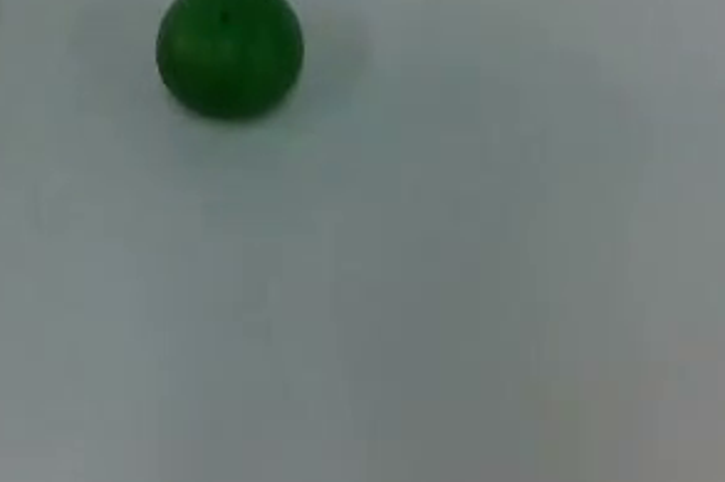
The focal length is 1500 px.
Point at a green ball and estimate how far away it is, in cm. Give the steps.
Location: (228, 45)
Opposite edges: (157, 48), (303, 48)
Span in pixels = 303 - 157 = 146 px
Real span ≈ 4.4 cm
Depth = focal length × real span / span in pixels = 1500 × 4.4 / 146 = 45.2 cm
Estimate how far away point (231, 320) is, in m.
0.436
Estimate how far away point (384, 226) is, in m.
0.448
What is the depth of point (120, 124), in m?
0.468
